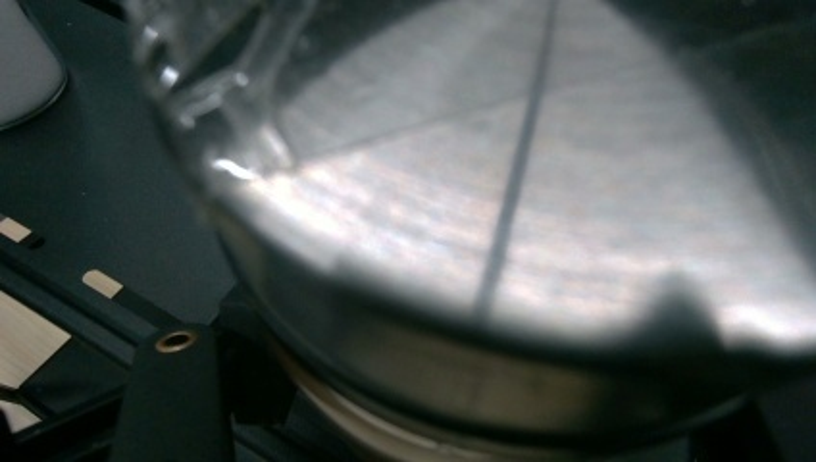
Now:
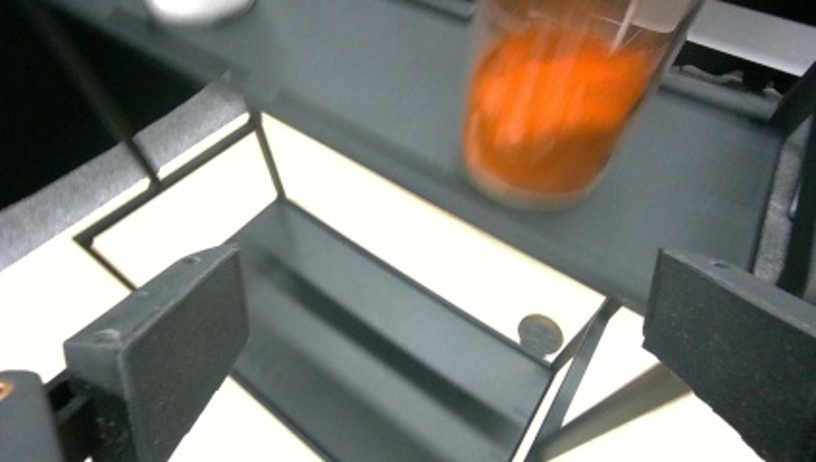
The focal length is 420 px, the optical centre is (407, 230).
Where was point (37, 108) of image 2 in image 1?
out of view
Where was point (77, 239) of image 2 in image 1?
out of view
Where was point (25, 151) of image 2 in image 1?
out of view
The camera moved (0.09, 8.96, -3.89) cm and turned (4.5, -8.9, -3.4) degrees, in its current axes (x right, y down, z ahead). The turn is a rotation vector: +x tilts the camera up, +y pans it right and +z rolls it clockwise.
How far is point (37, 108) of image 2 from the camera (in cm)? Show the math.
In image 1: out of view, so can't triangulate
Depth by eye ≈ 55.8 cm
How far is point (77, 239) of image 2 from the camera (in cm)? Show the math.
In image 1: out of view, so can't triangulate
Depth by eye ≈ 56.5 cm
